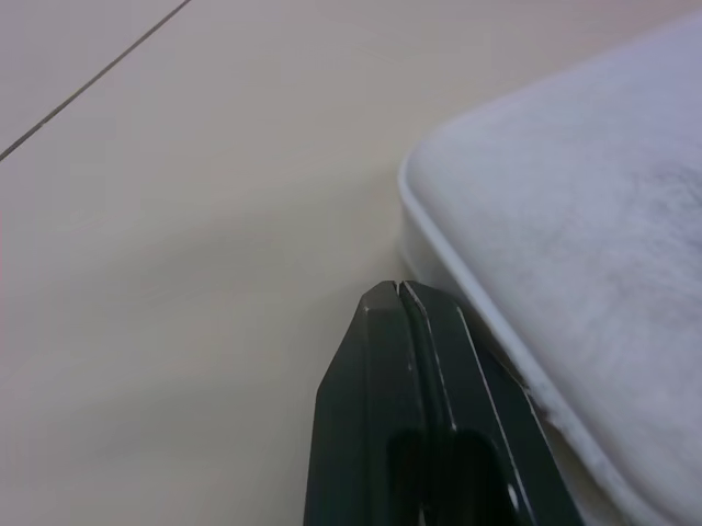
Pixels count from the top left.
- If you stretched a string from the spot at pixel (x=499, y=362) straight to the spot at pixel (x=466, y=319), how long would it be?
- Approx. 1.1 cm.
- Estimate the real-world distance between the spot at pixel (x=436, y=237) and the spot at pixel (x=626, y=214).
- Approx. 3.3 cm.
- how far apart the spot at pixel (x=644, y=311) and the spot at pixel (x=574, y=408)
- Approx. 1.9 cm.
